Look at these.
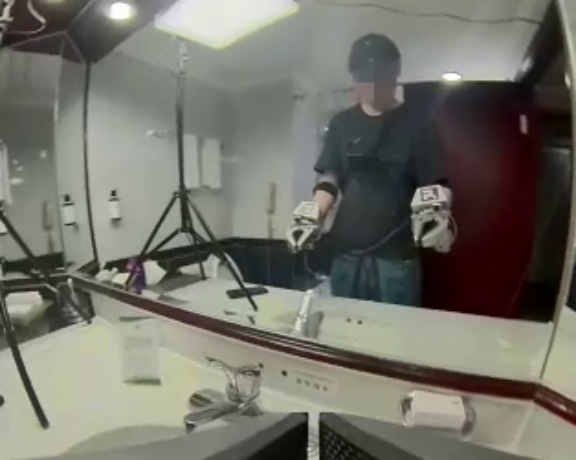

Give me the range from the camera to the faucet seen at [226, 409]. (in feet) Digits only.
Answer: 1.2
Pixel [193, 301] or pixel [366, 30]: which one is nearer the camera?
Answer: pixel [193, 301]
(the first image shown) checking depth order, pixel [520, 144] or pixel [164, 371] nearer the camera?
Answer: pixel [164, 371]
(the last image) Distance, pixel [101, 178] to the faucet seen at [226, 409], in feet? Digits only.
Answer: 4.8
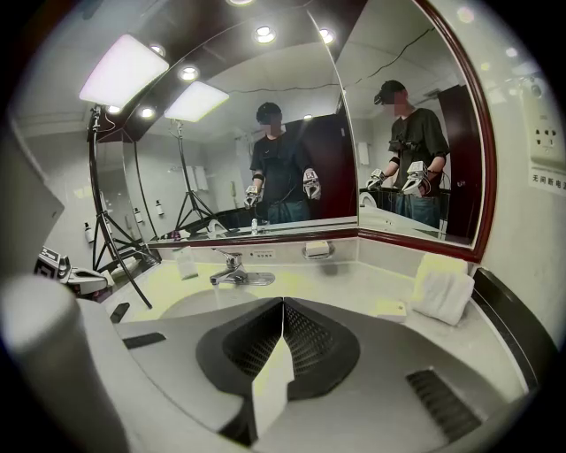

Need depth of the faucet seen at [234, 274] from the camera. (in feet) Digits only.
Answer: 1.4
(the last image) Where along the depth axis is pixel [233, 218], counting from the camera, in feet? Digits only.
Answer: 6.9
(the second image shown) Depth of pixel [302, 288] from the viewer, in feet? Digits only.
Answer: 1.3
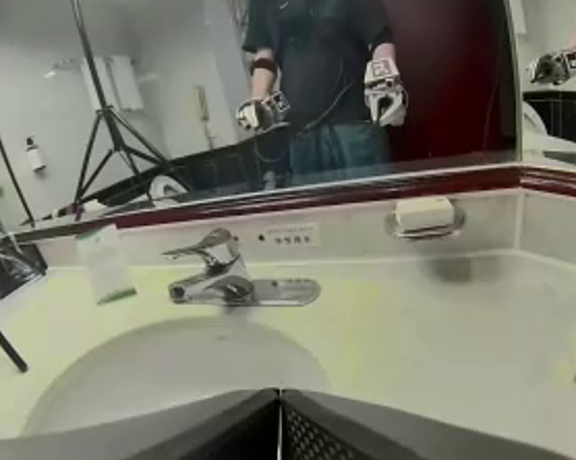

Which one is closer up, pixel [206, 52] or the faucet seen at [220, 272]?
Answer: faucet seen at [220, 272]
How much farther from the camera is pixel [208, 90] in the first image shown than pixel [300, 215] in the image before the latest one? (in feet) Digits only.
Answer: 2.6
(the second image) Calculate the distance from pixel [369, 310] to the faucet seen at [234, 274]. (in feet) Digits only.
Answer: 1.4
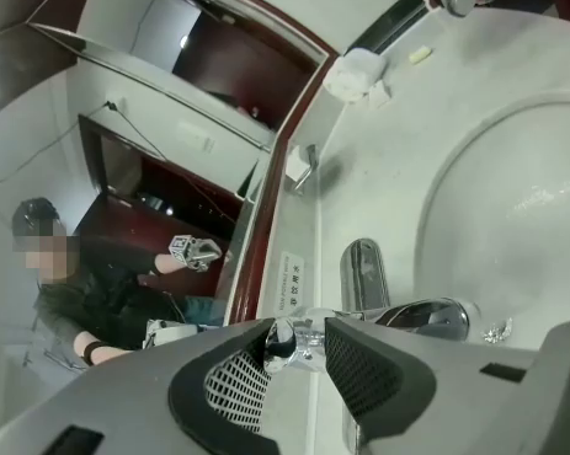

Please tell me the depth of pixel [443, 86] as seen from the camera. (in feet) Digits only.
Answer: 0.7
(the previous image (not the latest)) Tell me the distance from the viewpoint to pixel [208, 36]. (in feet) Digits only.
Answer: 5.8
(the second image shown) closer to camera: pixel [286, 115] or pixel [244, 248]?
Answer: pixel [244, 248]
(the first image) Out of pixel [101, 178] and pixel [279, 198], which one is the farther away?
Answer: pixel [279, 198]
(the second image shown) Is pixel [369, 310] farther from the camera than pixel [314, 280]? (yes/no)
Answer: no
